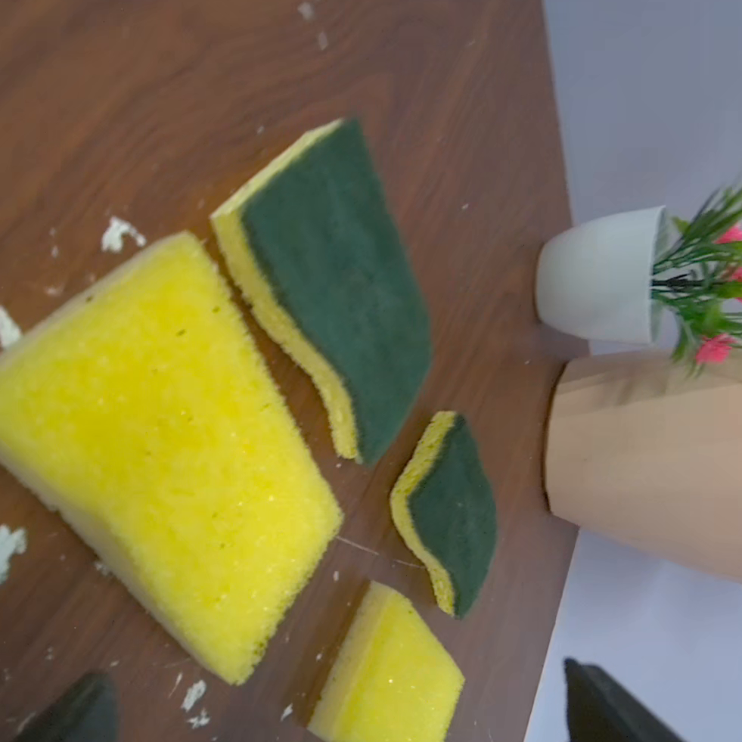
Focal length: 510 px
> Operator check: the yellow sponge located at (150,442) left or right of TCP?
Left.
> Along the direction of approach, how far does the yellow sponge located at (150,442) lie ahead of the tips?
2.4 in.
